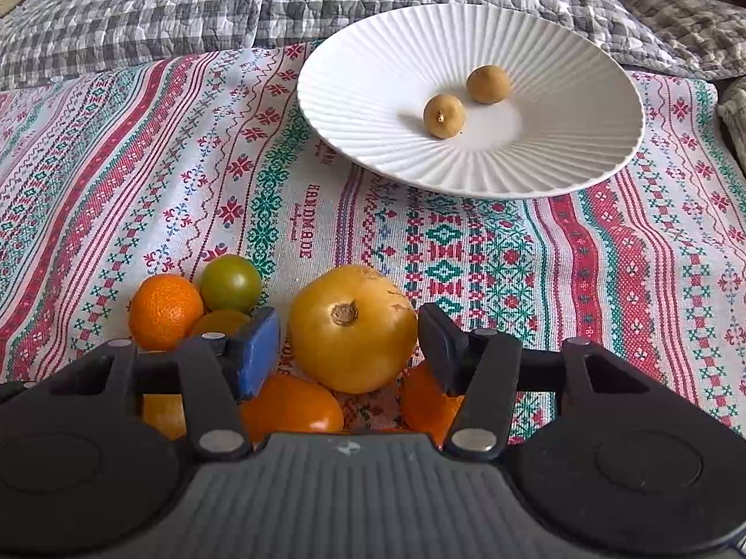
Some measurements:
To push the patterned cloth at (83, 187) off the farther of the photo's left and right edges, which side of it do I poke, right or left?
A: right
B: left
B
Would the horizontal pixel coordinate of the centre be smaller than that of the patterned cloth at (83, 187)?
A: yes
B: no
B
